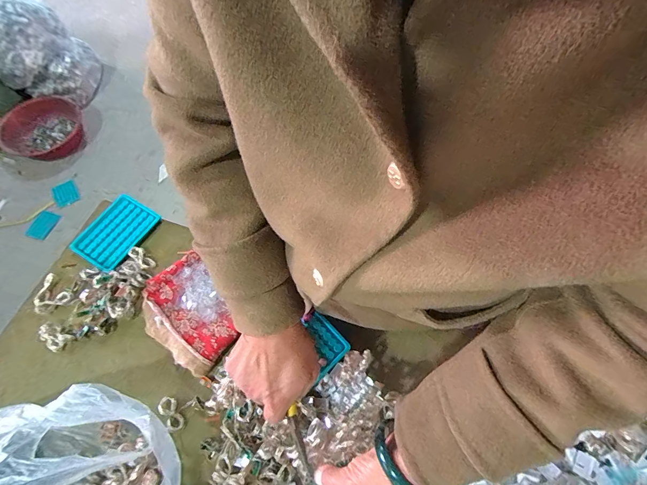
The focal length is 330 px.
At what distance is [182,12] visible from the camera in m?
0.200

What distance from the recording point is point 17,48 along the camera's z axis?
1345 mm

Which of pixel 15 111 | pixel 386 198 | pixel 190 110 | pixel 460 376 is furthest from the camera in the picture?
pixel 15 111

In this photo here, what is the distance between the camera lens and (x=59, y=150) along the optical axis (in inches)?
57.10

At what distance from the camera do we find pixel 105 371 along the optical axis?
484 millimetres

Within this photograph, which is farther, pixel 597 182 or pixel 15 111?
pixel 15 111

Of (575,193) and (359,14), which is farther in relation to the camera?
(575,193)

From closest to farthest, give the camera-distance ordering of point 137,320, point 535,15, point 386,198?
1. point 535,15
2. point 386,198
3. point 137,320

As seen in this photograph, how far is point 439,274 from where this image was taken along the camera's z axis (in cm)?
17.6

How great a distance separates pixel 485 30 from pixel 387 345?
0.459m

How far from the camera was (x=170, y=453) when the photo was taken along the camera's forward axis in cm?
40.0

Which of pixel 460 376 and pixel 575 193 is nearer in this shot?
pixel 575 193

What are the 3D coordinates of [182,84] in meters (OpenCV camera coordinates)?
(-0.105, -0.118, 0.242)

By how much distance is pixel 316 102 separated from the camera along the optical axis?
0.173m

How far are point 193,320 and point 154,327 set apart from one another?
61mm

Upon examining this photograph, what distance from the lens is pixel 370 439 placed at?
377 millimetres

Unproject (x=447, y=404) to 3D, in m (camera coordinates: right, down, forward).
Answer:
(0.103, 0.135, 0.272)

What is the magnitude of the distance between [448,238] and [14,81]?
199.8 cm

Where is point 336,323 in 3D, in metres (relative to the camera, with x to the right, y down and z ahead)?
(0.020, 0.127, 0.509)

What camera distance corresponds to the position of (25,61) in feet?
4.531

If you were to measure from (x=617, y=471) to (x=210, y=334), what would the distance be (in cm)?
54.4

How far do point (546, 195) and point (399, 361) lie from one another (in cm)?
40.5

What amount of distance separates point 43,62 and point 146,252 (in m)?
1.502
